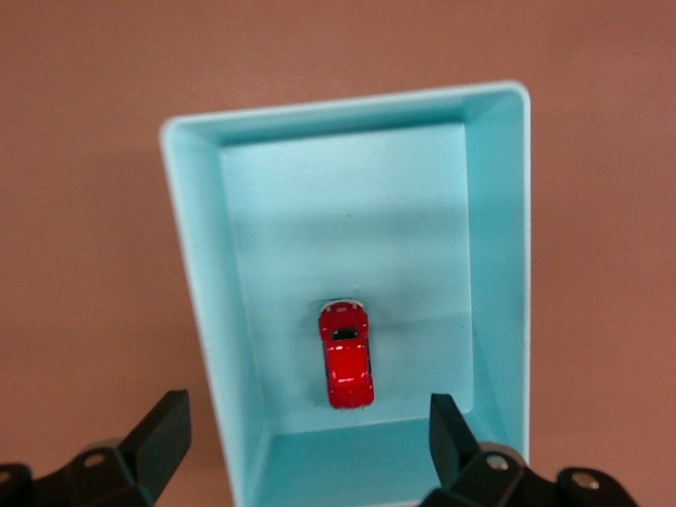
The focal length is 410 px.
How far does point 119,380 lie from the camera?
0.406 metres

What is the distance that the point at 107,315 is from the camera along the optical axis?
39.1 centimetres

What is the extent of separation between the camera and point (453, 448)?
0.379 ft

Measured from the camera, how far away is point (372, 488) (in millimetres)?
347

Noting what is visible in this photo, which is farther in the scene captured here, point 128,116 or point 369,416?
point 369,416

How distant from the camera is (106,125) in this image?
0.353 meters

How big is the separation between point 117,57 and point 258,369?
307mm

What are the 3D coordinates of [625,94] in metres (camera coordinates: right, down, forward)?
(0.256, -0.144, 0.363)

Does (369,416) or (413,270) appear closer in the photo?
(413,270)

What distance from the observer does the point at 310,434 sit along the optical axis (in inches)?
16.57

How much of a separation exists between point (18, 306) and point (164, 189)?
184mm

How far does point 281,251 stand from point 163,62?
0.624 ft

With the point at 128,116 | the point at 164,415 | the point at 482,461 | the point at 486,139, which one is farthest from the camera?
the point at 128,116

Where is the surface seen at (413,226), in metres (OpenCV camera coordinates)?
(0.067, -0.026, 0.379)

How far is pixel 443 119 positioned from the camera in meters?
0.356

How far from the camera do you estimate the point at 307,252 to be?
0.382m

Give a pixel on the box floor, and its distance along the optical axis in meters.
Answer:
(349,212), 0.375 meters

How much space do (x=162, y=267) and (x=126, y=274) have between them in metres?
0.035
